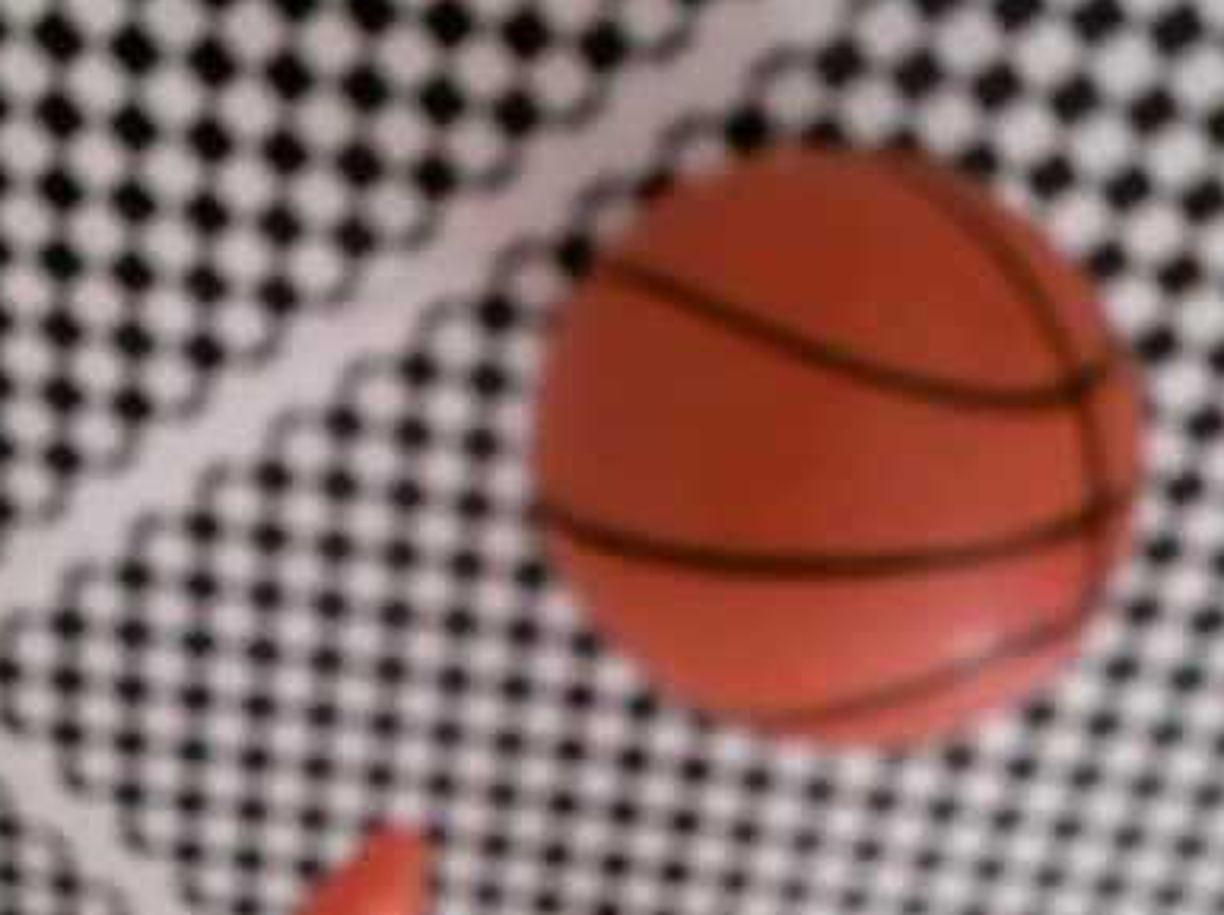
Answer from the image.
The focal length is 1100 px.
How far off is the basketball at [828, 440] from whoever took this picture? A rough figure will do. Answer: about 8 cm
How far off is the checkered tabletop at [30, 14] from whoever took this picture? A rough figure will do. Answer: about 13 cm
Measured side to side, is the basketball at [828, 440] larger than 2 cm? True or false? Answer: true
